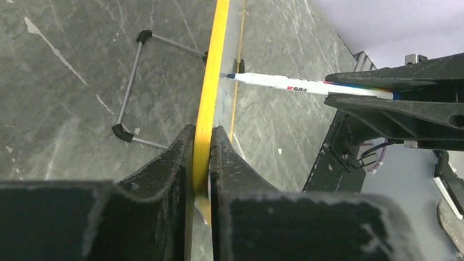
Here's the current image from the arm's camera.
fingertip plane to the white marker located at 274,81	5.8 centimeters
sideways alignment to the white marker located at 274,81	right by 4.5 centimeters
